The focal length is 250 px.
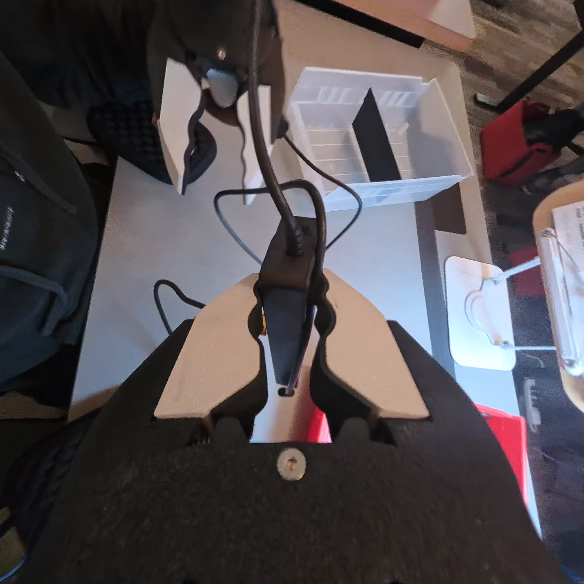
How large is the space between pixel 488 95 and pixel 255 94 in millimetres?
2880

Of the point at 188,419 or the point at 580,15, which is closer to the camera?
the point at 188,419

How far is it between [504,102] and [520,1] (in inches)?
67.53

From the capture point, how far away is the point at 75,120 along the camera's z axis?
42.4 centimetres

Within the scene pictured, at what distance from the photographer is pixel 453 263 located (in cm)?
52.1

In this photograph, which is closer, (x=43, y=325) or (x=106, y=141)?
(x=43, y=325)

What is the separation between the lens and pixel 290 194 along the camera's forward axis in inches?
17.91

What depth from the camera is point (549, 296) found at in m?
0.364

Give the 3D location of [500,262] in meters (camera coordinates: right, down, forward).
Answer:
(1.360, -0.196, 1.600)

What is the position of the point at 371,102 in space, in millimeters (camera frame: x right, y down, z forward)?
(147, -350, 454)

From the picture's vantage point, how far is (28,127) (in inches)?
10.91

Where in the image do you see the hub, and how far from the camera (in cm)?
(286,303), 11.7 cm

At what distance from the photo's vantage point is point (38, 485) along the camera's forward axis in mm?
269

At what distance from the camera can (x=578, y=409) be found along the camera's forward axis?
1477 millimetres

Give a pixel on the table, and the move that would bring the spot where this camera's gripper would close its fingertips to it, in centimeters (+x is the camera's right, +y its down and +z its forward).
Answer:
(164, 240), offset (-19.6, -7.1, 23.3)

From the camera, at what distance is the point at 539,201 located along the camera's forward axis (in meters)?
1.842

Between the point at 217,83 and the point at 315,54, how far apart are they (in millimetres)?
499

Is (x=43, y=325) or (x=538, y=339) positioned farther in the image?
(x=538, y=339)

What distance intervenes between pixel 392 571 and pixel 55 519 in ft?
0.196
